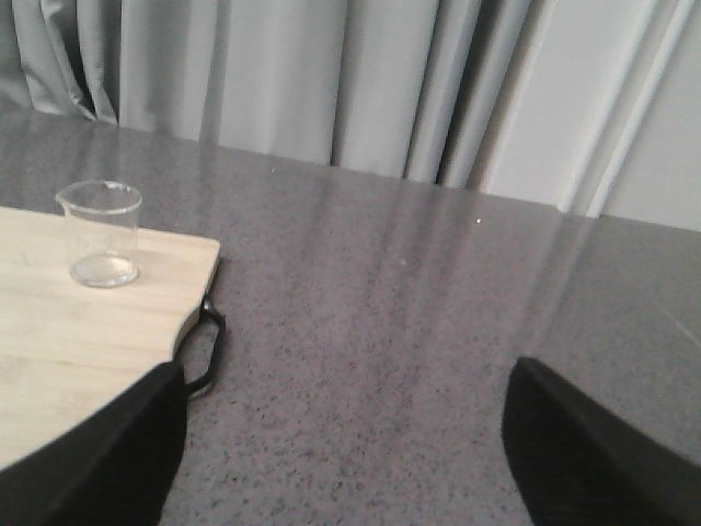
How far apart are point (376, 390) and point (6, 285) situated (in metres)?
0.252

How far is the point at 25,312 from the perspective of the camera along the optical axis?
1.088ft

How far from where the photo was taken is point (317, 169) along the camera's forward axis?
0.756 meters

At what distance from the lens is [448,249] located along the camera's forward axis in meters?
0.601

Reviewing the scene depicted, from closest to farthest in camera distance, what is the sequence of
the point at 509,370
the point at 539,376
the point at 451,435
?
the point at 539,376 → the point at 451,435 → the point at 509,370

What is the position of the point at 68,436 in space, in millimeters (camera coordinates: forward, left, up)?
(83, 44, -28)

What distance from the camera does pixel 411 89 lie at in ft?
2.420

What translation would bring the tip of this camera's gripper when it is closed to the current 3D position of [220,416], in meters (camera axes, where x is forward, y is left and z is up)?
(0.199, 0.079, -0.065)

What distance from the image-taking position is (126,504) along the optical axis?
0.084m

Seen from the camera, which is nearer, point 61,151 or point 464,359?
point 464,359

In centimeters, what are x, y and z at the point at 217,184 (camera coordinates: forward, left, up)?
(63.1, 16.1, 7.8)

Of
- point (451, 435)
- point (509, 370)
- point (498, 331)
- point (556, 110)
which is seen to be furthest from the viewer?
point (556, 110)

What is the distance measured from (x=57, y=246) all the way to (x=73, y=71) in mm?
397

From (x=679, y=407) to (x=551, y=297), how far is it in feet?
0.512

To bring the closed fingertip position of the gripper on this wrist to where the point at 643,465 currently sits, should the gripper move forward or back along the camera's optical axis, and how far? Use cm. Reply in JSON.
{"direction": "back", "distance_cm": 4.3}

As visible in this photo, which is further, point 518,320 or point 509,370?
point 518,320

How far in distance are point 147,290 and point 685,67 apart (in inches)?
29.24

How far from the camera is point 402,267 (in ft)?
1.760

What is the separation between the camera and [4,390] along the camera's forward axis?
27.6 centimetres

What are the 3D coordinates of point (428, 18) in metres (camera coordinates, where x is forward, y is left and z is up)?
(0.697, -0.096, 0.301)

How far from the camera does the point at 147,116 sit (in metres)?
0.739

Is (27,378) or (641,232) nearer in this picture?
(27,378)

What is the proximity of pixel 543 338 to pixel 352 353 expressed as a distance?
0.606 ft

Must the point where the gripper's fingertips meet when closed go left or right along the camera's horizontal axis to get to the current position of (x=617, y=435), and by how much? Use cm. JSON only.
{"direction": "right", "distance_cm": 4.0}

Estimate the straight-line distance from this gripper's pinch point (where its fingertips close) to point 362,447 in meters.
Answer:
0.219

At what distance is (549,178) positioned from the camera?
80.6 cm

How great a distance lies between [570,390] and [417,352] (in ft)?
1.054
